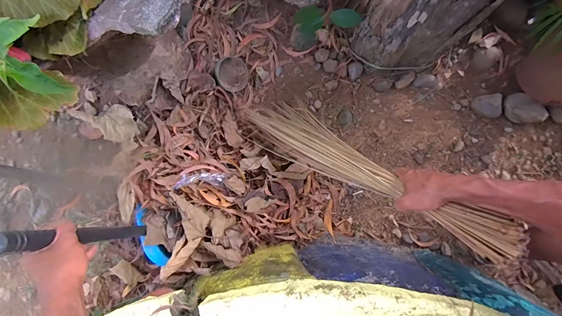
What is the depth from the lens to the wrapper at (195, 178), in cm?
81.3
